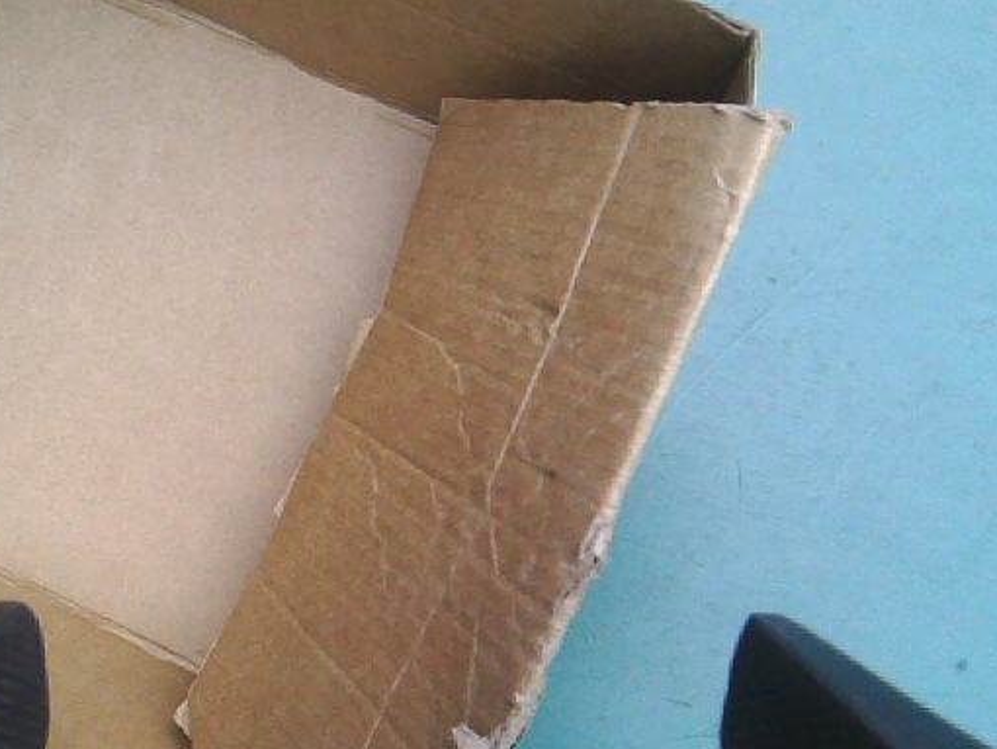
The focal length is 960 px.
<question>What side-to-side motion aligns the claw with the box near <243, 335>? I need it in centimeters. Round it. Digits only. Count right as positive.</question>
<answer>-4</answer>
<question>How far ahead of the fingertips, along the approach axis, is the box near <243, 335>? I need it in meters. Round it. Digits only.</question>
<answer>0.17</answer>
